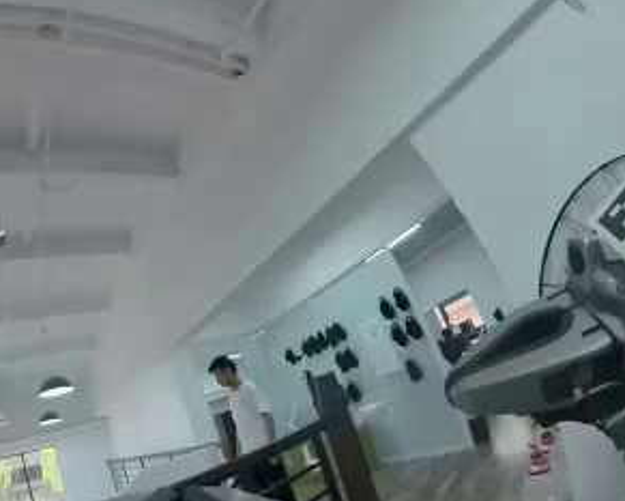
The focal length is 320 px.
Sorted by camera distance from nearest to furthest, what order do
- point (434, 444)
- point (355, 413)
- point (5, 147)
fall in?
point (5, 147) < point (434, 444) < point (355, 413)

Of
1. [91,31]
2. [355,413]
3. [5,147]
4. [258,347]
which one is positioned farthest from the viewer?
[258,347]

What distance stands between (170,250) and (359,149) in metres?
2.19

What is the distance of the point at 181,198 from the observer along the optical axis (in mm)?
3021

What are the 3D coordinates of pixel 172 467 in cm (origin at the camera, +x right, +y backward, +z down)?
(-111.1, -227.7, 192.7)

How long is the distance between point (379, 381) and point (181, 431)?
2598mm

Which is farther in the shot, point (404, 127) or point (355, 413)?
point (355, 413)

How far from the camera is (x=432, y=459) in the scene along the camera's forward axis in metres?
3.30

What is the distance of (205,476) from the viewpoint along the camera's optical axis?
1180 mm

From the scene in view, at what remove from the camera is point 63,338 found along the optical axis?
4.44 metres

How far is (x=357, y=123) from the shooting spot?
1.90 m

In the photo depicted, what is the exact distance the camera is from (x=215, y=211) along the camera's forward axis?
8.915ft

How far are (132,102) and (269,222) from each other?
1.47m

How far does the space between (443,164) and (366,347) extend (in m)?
2.80

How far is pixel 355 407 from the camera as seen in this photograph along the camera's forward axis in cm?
406.8

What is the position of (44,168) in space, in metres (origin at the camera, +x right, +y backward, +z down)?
(-1.938, -1.944, -0.761)

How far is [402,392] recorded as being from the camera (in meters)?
3.71

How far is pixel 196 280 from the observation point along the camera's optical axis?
9.609ft

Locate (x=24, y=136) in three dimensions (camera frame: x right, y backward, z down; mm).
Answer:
(-2108, -1905, -1070)

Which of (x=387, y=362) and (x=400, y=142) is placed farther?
(x=387, y=362)

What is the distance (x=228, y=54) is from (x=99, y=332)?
5.10 meters

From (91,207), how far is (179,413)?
2.83 metres

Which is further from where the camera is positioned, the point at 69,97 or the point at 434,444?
the point at 434,444
